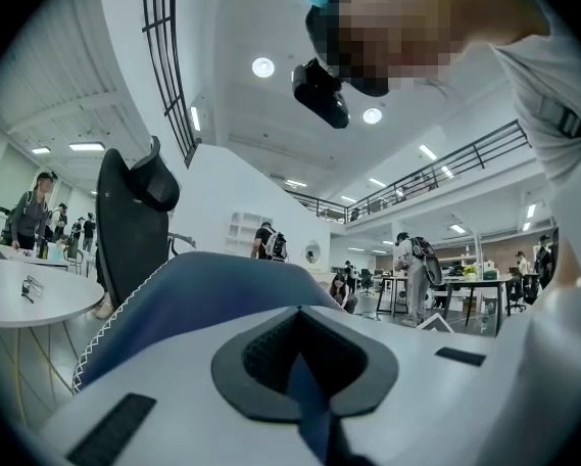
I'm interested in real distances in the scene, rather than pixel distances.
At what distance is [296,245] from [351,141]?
13.723ft

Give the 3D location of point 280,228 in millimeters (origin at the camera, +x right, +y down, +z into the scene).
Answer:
(-220, -100, 3284)

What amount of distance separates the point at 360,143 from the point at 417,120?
6.469ft

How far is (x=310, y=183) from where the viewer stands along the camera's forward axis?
293.75 inches

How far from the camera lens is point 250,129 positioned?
4.877m

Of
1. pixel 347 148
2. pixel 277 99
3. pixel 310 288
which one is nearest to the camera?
pixel 310 288

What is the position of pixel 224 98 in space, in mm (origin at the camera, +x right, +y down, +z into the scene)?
(-1953, -3870, 3431)

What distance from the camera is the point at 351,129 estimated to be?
4188mm

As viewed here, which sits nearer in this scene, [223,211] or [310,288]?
[310,288]

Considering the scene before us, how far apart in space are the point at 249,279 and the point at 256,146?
21.904 ft

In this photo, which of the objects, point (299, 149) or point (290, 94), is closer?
point (290, 94)

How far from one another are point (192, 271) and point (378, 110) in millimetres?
4396

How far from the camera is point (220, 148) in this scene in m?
3.223

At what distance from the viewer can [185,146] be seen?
273.8 centimetres

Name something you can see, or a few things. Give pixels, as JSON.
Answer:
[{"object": "black office chair", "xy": [127, 223]}]

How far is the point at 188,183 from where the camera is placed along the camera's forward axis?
286.7cm

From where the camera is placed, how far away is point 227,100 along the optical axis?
3715 mm

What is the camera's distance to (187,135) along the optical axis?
263.4cm
